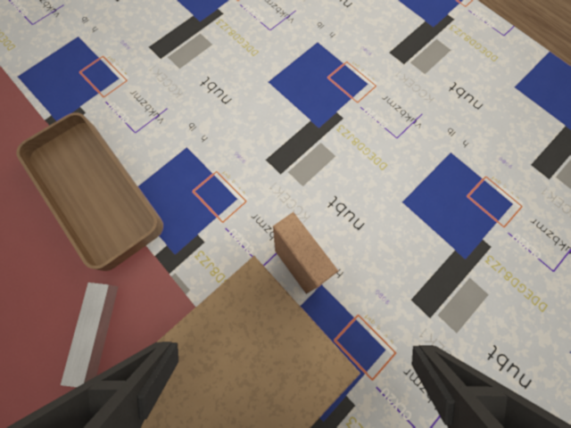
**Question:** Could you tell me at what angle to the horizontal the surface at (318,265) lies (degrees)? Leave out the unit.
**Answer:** 0

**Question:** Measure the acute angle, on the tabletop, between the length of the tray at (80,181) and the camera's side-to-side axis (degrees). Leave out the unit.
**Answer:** 52

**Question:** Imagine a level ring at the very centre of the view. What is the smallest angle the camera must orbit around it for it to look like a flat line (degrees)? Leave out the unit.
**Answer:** 74

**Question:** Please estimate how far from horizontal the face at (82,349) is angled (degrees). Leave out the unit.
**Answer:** 0

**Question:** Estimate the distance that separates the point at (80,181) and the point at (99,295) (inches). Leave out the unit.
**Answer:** 4

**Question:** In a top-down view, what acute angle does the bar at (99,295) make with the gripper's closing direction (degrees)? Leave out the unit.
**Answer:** 84

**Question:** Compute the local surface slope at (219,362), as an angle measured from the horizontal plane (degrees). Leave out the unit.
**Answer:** 0

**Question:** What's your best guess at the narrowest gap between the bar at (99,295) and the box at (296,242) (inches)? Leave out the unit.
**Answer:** 5

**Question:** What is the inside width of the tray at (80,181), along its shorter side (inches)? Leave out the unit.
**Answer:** 2

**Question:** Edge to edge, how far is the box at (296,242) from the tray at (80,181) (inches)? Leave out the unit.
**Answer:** 3

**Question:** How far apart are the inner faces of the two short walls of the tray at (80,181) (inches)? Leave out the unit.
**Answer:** 5

